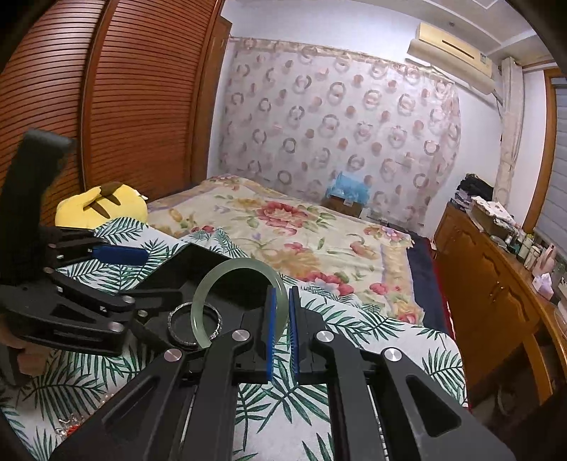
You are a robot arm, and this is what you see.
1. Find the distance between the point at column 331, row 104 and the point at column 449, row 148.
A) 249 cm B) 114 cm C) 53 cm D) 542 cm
B
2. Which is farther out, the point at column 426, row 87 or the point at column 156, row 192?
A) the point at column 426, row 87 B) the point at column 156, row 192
A
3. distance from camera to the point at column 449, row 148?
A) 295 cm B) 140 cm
B
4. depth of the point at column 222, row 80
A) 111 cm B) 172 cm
B
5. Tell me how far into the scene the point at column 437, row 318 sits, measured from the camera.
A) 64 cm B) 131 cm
A
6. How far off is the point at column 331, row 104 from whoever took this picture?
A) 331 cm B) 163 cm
B
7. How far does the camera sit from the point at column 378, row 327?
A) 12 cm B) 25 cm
B
